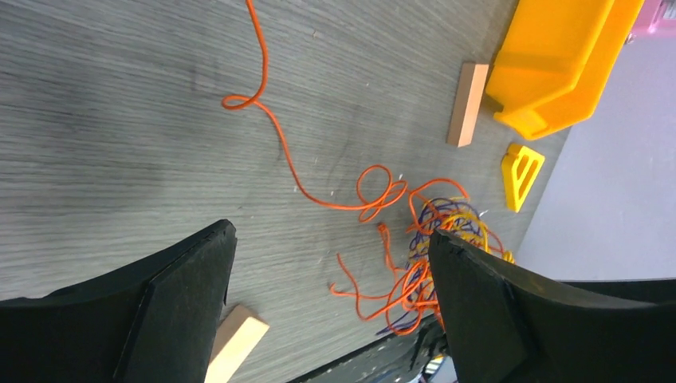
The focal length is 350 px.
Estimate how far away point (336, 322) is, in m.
0.314
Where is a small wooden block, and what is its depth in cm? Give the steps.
Pixel: (475, 71)
Endpoints: (458, 146), (476, 64)
Size in the image = √((476 − 458)² + (146 − 64)²) = 84 px
Actual size ≈ 7.3 cm
Distance = focal length × actual size ÷ size in the image = 350 × 7.3 ÷ 84 = 30.4 cm
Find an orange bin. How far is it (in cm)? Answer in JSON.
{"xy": [567, 35], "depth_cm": 29.6}
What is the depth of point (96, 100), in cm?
13.3
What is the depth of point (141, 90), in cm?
14.2
